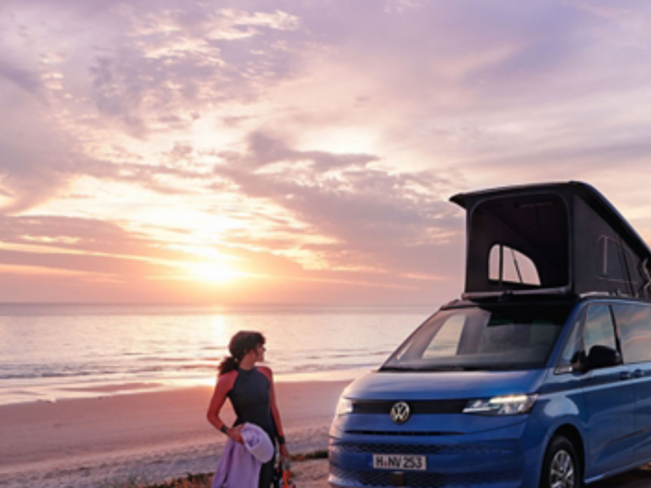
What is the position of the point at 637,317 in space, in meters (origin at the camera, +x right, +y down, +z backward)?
(3.64, 0.88, -10.31)

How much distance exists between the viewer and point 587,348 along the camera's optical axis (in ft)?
28.9

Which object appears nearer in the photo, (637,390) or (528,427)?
(528,427)

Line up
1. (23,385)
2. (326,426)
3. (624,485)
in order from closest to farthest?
(624,485)
(326,426)
(23,385)

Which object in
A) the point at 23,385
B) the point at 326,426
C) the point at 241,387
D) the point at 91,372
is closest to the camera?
the point at 241,387

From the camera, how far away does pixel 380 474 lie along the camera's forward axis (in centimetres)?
749

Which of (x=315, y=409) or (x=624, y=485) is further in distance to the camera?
(x=315, y=409)

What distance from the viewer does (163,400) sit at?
30.8 meters

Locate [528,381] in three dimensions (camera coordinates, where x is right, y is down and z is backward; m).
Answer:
(1.79, 1.24, -7.70)

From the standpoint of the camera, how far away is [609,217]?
426 inches

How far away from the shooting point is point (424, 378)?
7.91 metres

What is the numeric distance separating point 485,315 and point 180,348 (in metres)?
60.5

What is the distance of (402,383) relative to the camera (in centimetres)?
783

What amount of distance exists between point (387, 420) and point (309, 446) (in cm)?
1083

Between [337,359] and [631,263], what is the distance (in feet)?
145

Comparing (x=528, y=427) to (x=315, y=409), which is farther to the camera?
(x=315, y=409)

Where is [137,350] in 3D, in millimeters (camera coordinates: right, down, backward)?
(-14375, 8166, -64489)

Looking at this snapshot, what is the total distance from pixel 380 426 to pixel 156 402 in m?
23.9

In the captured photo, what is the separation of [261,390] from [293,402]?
23042 millimetres

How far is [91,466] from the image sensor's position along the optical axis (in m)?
16.4

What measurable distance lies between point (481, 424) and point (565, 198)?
3569mm

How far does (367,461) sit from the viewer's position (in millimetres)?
7547

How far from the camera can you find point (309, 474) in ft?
39.5
